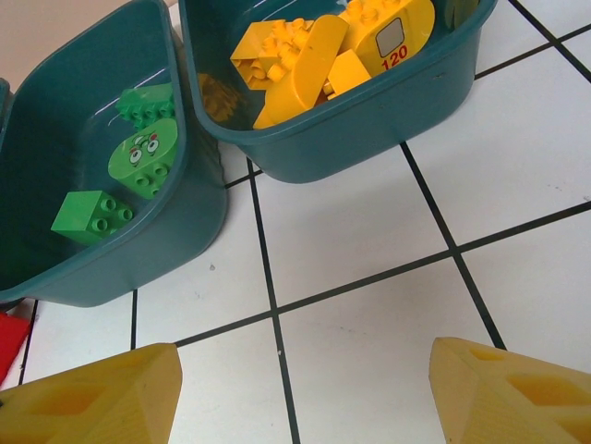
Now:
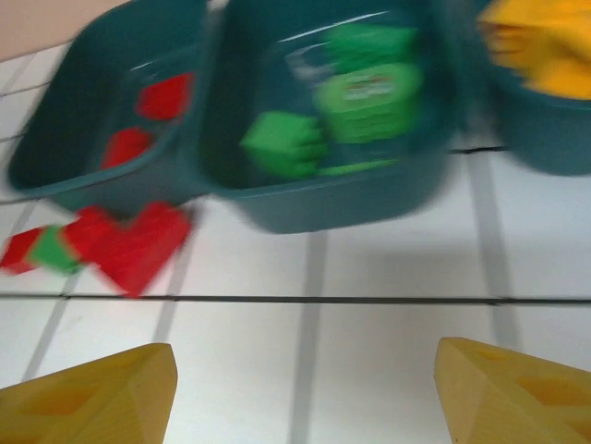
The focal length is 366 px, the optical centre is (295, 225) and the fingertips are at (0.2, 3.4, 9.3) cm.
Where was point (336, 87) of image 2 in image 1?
[124, 152]
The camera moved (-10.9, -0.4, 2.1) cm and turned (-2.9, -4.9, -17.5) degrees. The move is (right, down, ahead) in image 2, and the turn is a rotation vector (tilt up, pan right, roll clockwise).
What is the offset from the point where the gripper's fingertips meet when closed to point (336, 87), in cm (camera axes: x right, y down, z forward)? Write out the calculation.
In image 1: (124, 152)
Lens distortion: small
Without the rotation = (124, 152) rotated by (2.9, 4.9, 17.5) degrees = (190, 93)
Disparity in x = 190 − 336 = -146 px
Pixels from centre = 190 − 295 = -105 px
Depth = (focal length × move right − pixels from centre × move ahead) / disparity = (366 × (-10.9) − (-105) × 2.1) / (-146) = (-3989.4 − (-220.5)) / (-146) = -3768.9 / (-146) = 25.8 cm
Right of the camera = (x − centre x) × depth / focal length = (336 − 295) × 25.8 / 366 = 2.9 cm
Down from the camera = (y − centre y) × depth / focal length = (87 − 225) × 25.8 / 366 = -9.7 cm
Offset = (right, down, depth) − fingertips = (2.9, -9.7, 25.8) − (0.2, 3.4, 9.3) = (2.7, -13.1, 16.5) cm
Between the fingers? no
